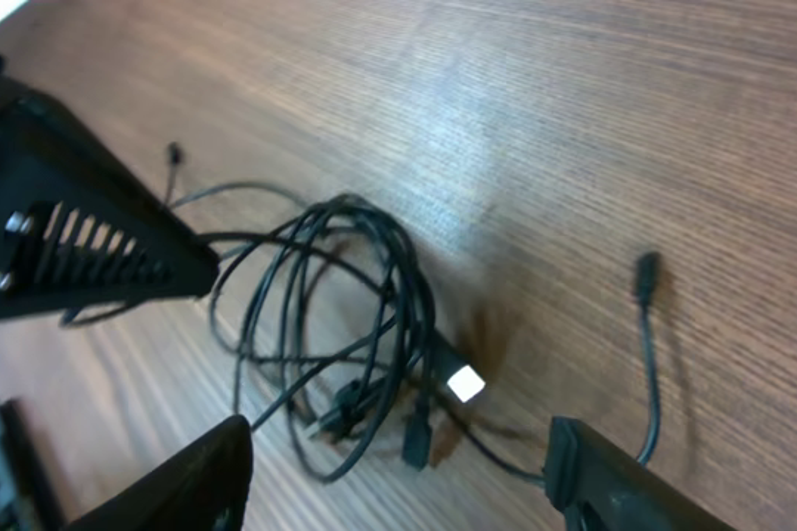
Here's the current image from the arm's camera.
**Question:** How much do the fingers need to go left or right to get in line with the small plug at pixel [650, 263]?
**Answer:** right: 9.8 cm

